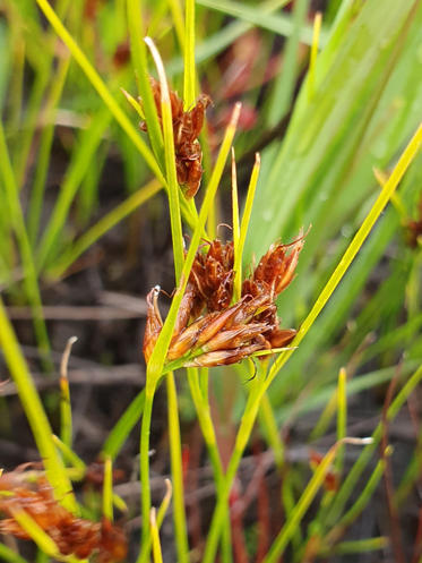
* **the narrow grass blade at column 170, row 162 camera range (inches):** 2.6
